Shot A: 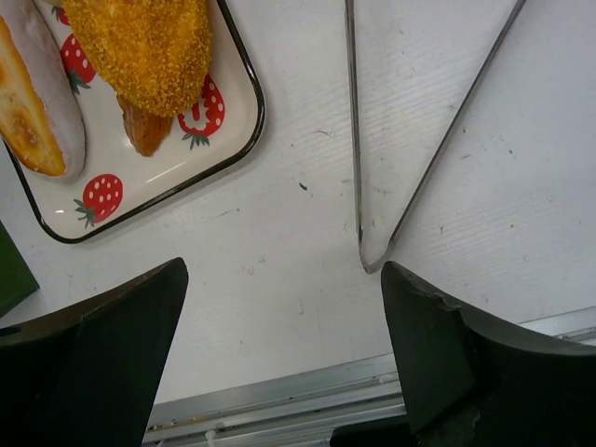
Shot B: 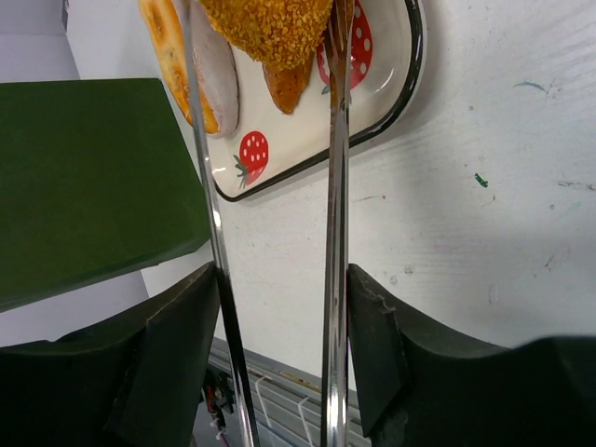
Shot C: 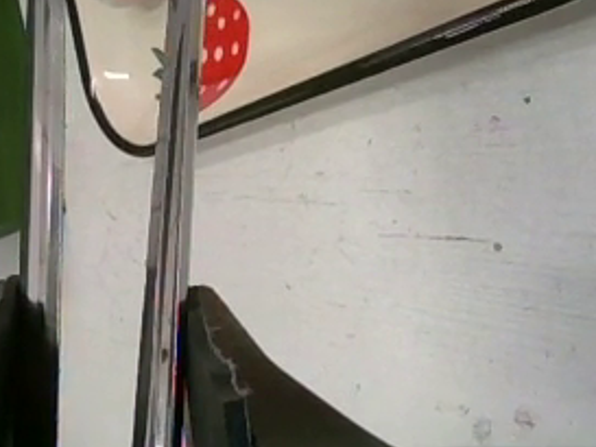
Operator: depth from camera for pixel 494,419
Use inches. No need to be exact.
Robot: 10 in
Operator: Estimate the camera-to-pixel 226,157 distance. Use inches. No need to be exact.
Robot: 13 in
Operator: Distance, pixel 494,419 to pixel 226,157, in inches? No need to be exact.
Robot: 5 in
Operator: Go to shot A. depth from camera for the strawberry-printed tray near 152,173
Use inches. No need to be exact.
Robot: 13 in
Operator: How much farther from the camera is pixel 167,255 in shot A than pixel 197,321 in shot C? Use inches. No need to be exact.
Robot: 9 in
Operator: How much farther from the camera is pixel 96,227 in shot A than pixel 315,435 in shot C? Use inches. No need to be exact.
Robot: 11 in
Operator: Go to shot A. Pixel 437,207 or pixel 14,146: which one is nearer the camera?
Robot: pixel 437,207
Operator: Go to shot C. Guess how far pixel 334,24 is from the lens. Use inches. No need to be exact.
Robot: 11 in
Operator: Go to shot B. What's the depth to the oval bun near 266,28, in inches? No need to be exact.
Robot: 7 in
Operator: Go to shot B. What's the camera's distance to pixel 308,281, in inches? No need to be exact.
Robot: 12 in
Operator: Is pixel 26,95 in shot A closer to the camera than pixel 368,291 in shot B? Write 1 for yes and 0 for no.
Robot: 0
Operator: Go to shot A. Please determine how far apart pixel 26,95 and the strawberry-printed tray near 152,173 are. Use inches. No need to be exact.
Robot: 5 in
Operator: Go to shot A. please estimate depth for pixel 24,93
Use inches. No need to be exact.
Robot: 12 in
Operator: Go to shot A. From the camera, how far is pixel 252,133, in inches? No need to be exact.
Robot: 11 in
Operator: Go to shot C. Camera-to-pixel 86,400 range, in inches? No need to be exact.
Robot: 18 in
